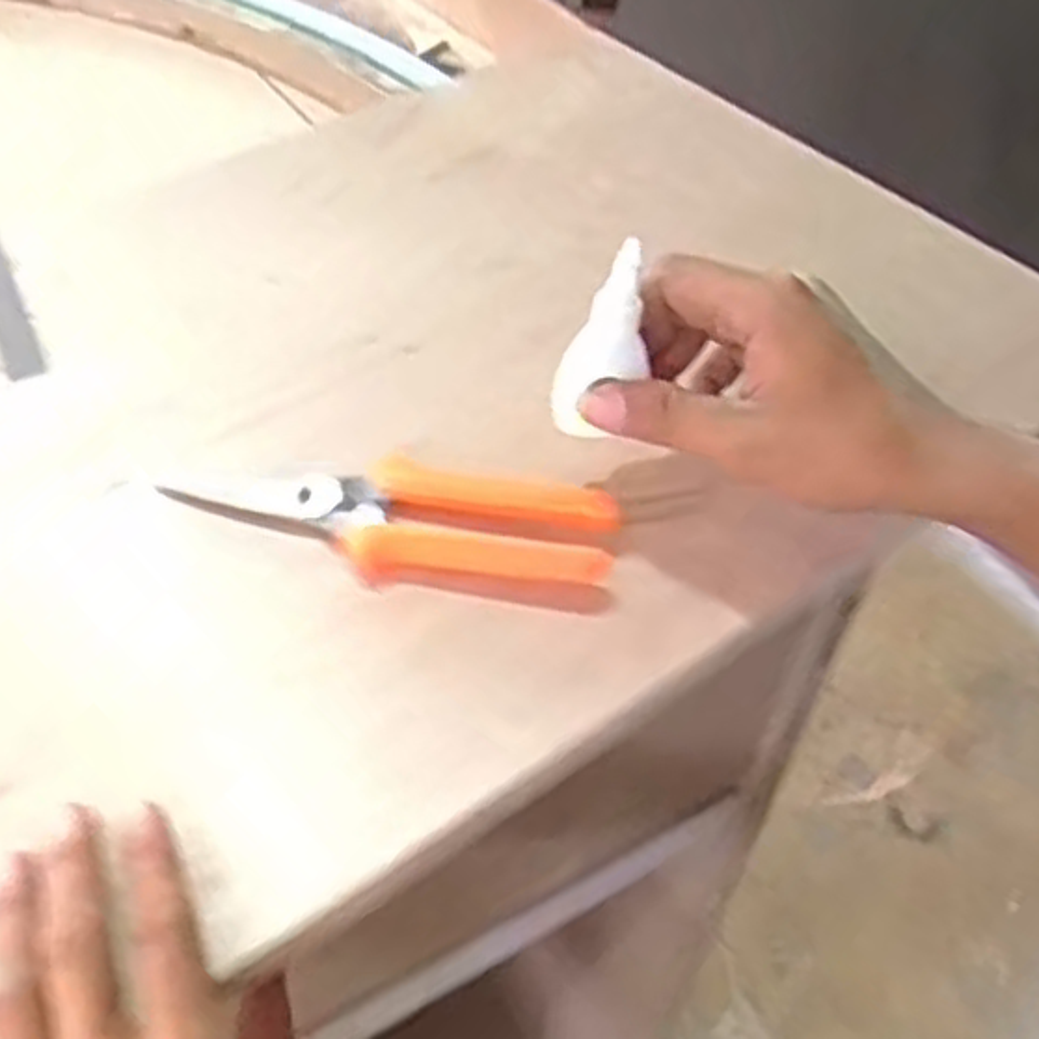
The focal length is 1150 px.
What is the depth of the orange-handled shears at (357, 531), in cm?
45.7
